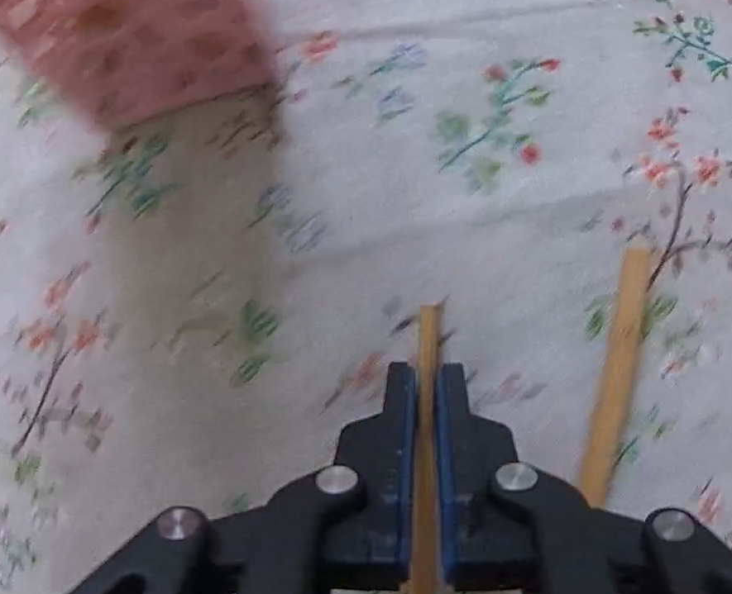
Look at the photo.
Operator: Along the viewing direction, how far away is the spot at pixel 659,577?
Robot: 2.1 in
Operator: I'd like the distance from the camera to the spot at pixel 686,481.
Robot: 4.5 in
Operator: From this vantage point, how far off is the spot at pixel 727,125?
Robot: 5.1 in
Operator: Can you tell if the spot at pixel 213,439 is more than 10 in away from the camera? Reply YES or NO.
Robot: NO
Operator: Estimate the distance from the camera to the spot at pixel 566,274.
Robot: 5.0 in
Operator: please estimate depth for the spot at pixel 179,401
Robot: 5.2 in
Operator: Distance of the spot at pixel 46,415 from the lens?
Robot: 5.3 in
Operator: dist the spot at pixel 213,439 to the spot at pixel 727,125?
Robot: 7.3 in
